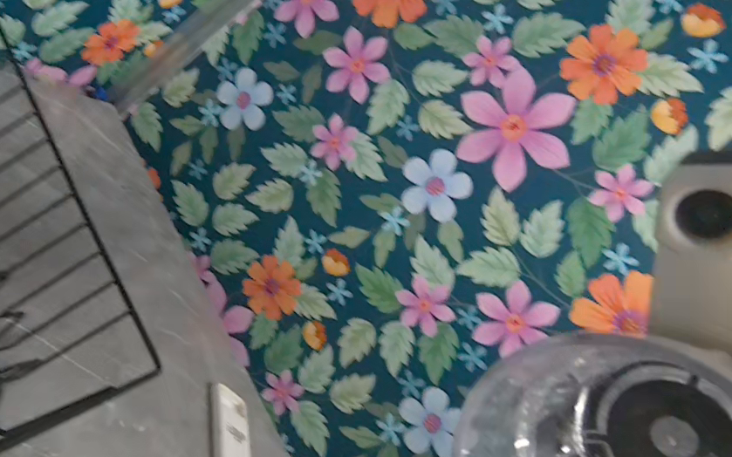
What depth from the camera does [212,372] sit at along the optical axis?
2.343ft

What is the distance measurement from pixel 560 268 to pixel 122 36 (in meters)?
0.651

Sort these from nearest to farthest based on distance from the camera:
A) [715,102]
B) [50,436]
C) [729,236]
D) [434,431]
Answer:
[729,236], [50,436], [715,102], [434,431]

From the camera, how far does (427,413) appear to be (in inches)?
32.68

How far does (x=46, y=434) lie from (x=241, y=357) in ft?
1.481

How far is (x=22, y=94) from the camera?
0.620 metres

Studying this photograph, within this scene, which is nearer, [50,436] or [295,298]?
[50,436]

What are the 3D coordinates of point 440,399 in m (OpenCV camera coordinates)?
(0.088, 0.213, 0.826)

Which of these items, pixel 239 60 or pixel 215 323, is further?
pixel 239 60

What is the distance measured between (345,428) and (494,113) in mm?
451

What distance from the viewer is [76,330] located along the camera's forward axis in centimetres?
52.1

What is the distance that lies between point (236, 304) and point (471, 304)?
0.336m

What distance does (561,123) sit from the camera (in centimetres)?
79.2

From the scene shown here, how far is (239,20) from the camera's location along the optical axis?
2.826ft

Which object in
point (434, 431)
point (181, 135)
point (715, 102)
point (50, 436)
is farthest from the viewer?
point (181, 135)

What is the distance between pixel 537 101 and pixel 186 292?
0.508 m

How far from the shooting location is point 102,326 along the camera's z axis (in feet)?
1.779

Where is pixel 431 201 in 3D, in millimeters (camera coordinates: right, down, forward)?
(78, -35, 822)

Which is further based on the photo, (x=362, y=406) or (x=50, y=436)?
(x=362, y=406)

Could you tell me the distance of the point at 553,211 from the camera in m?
0.795

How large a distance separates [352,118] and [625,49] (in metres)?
0.335

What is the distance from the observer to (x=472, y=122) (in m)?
0.810

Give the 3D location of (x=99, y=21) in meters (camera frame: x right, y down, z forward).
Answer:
(-0.355, -0.258, 0.712)
